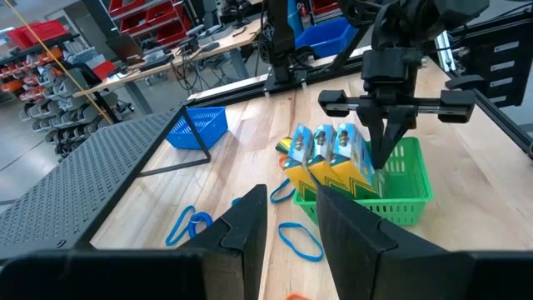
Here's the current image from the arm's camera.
Prompt: Which side edge, left or right, would the small green-and-yellow crayon box at pixel <352, 167> leave the frame through if it took the longest horizontal path out?
Response: left

Prompt: Which side of the small green-and-yellow crayon box at pixel <352, 167> do I nudge, left or right, so it ends up closer to the middle of the image?
Response: right

